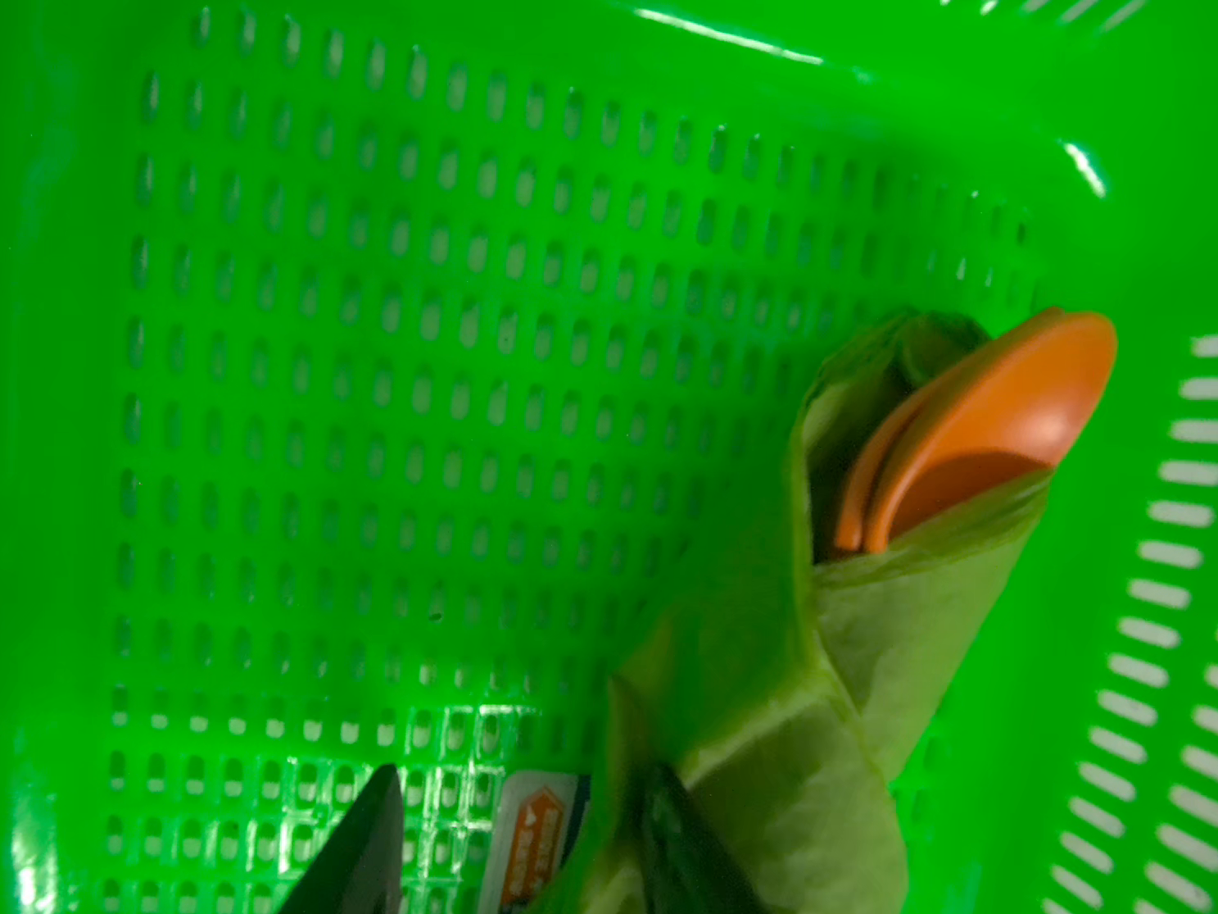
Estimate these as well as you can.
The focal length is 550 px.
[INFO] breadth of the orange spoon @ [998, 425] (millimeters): 19
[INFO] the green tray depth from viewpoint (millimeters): 90
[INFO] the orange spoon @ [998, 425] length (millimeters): 41
